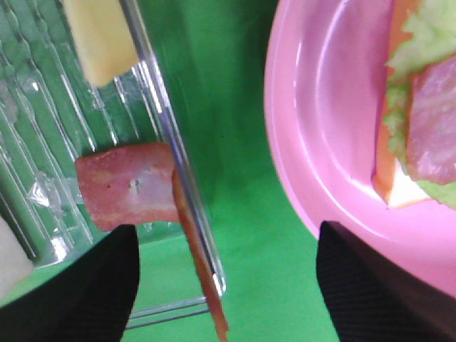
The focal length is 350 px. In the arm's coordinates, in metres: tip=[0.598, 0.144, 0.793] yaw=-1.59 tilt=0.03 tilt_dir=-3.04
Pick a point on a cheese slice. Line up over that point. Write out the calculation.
Cheese slice: at (105, 46)
Going straight down, the gripper lands at: (224, 172)
Offset right in the image ≈ -0.030 m
Offset up in the image ≈ 0.066 m
Image right, in the arm's axes = (cos(yaw), sin(yaw)) = (cos(-1.59), sin(-1.59)) = (-0.019, -1.000)
Image up, in the arm's axes = (-sin(yaw), cos(yaw)) = (1.000, -0.019)
Move = offset right * image right + offset up * image up = -0.030 * (-0.019, -1.000) + 0.066 * (1.000, -0.019) = (0.067, 0.029) m
Target = tip + move = (0.598, 0.144) + (0.067, 0.029) = (0.665, 0.173) m
Distance to move = sqrt(0.067^2 + 0.029^2) = 0.073 m
Lined up to begin with (within 0.02 m)? 0.073 >= 0.02, so no
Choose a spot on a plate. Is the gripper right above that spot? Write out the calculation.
Plate: at (326, 73)
Going straight down, the gripper lands at: (224, 172)
Offset right in the image ≈ 0.043 m
Offset up in the image ≈ 0.051 m
Image right, in the arm's axes = (cos(yaw), sin(yaw)) = (cos(-1.59), sin(-1.59)) = (-0.019, -1.000)
Image up, in the arm's axes = (-sin(yaw), cos(yaw)) = (1.000, -0.019)
Move = offset right * image right + offset up * image up = 0.043 * (-0.019, -1.000) + 0.051 * (1.000, -0.019) = (0.050, -0.044) m
Target = tip + move = (0.598, 0.144) + (0.050, -0.044) = (0.648, 0.100) m
Distance to move = sqrt(0.050^2 + (-0.044)^2) = 0.067 m
Lined up (within 0.02 m)? 0.067 >= 0.02, so no
